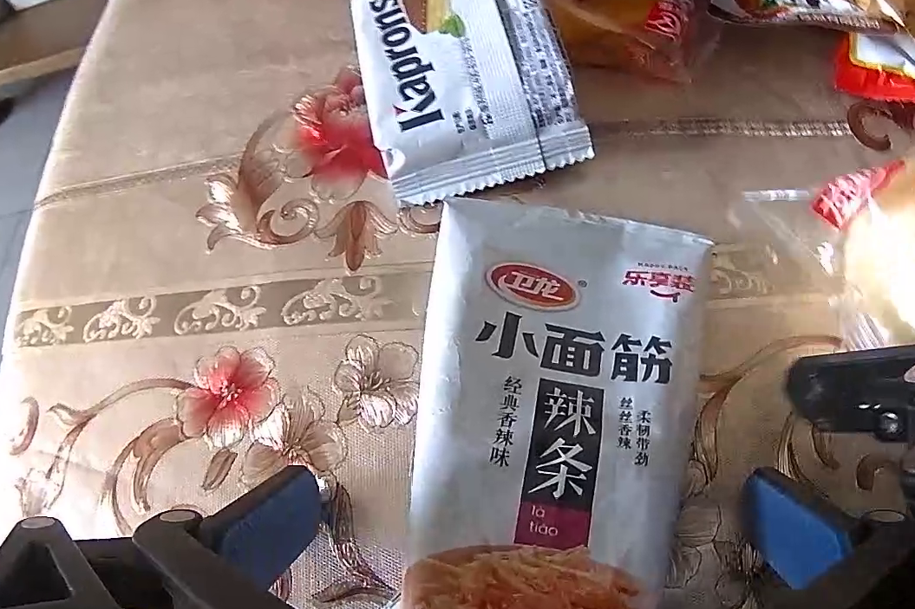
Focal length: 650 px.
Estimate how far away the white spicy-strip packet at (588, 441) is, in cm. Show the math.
Physical size ≈ 5.9 cm
Edge pixels: (418, 424), (687, 452)
Size in pixels = sqrt((687 - 418)^2 + (452 - 424)^2) = 270 px
Distance from the camera = focal length * physical size / size in pixels = 650 * 5.9 / 270 = 14.2 cm
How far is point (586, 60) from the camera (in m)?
0.199
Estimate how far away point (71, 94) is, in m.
0.216
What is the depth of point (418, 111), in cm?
17.2
